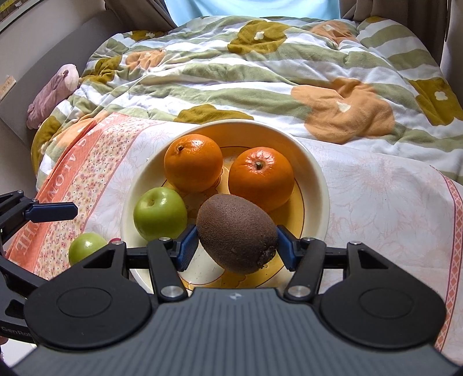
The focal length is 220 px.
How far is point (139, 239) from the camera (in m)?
0.20
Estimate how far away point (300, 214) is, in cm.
19.1
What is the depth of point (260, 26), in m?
0.73
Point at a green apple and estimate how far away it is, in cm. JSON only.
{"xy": [159, 212], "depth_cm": 17.4}
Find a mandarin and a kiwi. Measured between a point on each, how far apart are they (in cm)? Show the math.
Mandarin: pixel (261, 176), depth ≈ 17.4 cm
Kiwi: pixel (237, 232), depth ≈ 11.7 cm
Offset in the image plane ≈ 3.7 cm
Depth offset = 17.4 − 11.7 = 5.7 cm
Total distance = √(offset in the image plane² + depth offset²) = √(3.7² + 5.7²) = 6.8 cm
